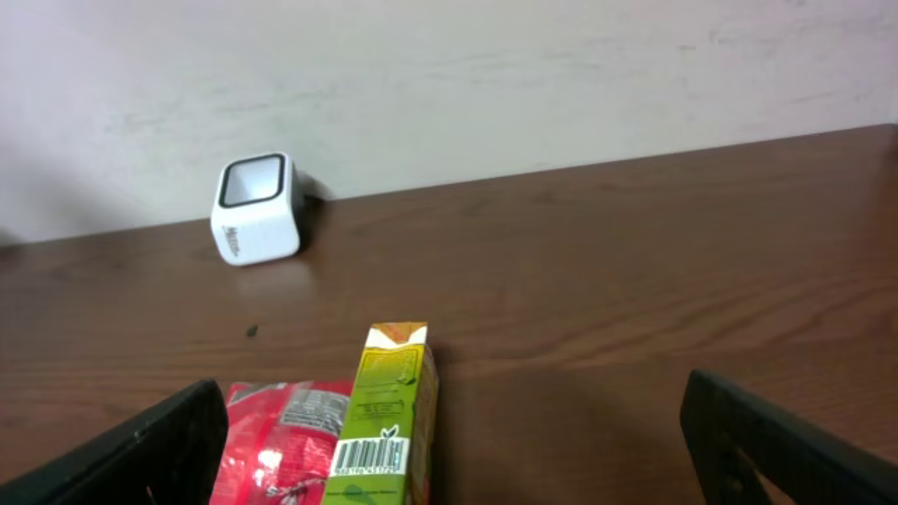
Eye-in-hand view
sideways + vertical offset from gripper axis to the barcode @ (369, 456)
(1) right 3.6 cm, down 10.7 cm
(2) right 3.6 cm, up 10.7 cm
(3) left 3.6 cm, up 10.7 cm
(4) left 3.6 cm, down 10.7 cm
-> (4) left 3.6 cm, down 10.7 cm
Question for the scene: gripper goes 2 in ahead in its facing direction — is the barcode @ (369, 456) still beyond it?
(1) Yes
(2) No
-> (1) Yes
